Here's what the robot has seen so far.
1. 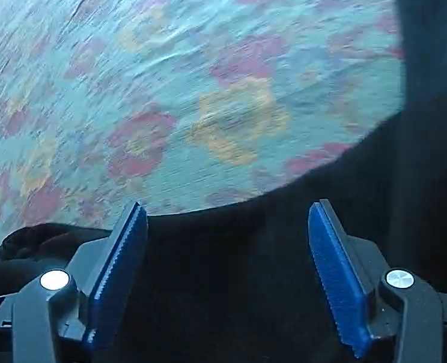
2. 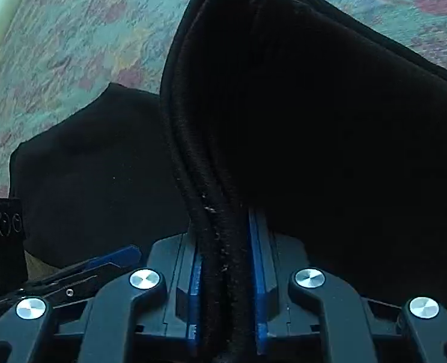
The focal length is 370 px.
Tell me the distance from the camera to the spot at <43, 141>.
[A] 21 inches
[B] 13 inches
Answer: [A] 21 inches
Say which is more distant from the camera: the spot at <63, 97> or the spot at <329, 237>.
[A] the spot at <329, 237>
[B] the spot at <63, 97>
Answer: [B] the spot at <63, 97>
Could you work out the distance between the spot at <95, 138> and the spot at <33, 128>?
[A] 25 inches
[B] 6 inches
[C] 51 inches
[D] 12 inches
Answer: [D] 12 inches
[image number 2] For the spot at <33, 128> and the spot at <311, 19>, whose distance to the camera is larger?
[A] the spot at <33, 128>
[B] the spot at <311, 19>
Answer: [A] the spot at <33, 128>
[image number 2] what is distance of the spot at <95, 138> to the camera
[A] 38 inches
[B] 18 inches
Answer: [B] 18 inches
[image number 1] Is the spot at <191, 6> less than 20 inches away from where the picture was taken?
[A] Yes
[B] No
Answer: [A] Yes
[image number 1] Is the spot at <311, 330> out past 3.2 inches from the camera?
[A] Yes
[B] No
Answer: [A] Yes
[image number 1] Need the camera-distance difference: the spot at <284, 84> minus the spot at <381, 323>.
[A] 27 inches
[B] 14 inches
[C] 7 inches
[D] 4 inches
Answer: [C] 7 inches
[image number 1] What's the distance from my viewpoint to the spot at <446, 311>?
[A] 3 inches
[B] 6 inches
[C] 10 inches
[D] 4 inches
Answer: [A] 3 inches
